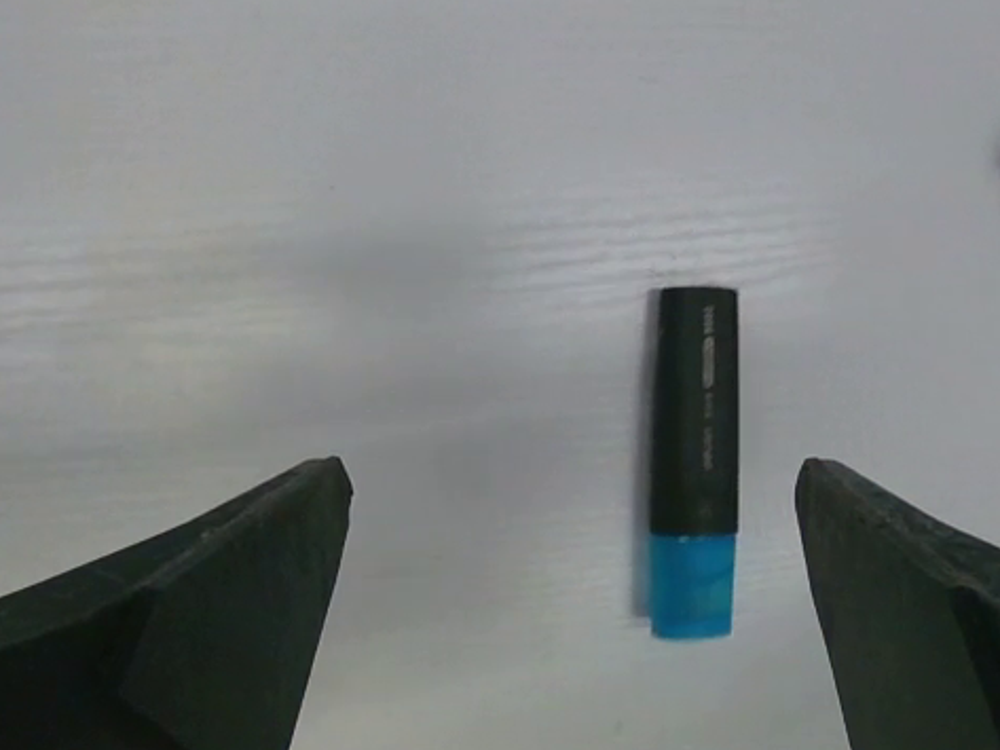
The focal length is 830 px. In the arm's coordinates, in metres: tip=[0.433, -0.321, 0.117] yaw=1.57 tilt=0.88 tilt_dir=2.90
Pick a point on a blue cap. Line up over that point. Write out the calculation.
Blue cap: pixel (690, 567)
Where the gripper would land: (495, 427)
Error right in the picture ~ 0.054 m
Error up in the picture ~ -0.042 m
Picture right, in the arm's axes = (cos(yaw), sin(yaw)) = (cos(1.57), sin(1.57)) = (0.001, 1.000)
Picture up, in the arm's axes = (-sin(yaw), cos(yaw)) = (-1.000, 0.001)
Move = error right * picture right + error up * picture up = 0.054 * (0.001, 1.000) + (-0.042) * (-1.000, 0.001) = (0.042, 0.054) m
Goal = tip + move = (0.433, -0.321) + (0.042, 0.054) = (0.475, -0.267) m
Distance to move = sqrt(0.042**2 + 0.054**2) = 0.068 m
Lined up before the move (within 0.02 m)? 0.068 >= 0.02, so no
